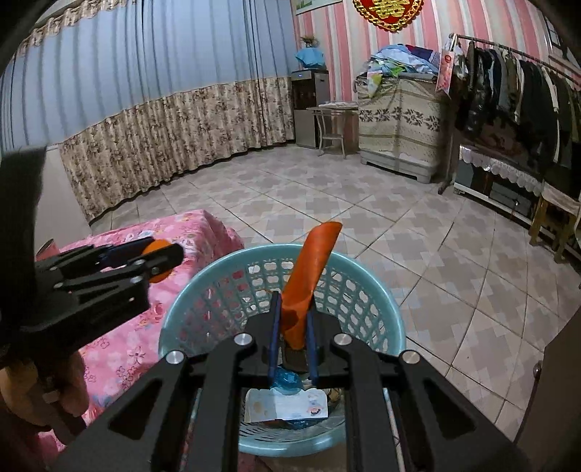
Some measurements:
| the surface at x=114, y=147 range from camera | 1.55m. |
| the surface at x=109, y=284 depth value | 0.09m. |
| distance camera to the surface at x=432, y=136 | 1.34m. |
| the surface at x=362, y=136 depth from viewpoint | 1.85m. |
